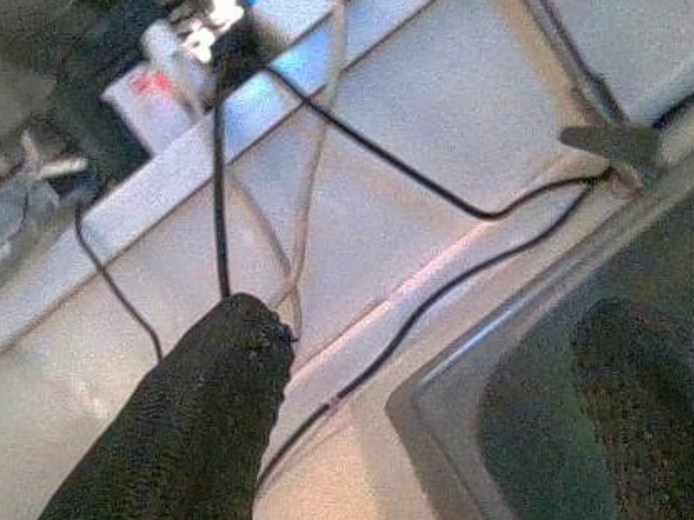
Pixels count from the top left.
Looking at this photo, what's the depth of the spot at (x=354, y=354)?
Estimated at 54.0 cm.
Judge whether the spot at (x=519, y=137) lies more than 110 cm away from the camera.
No.
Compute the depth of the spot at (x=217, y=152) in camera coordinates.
44.6 cm or so.
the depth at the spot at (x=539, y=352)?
The depth is 45.0 cm.
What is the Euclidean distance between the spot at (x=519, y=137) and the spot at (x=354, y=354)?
About 21.8 cm apart.
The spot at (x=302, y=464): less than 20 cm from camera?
No.
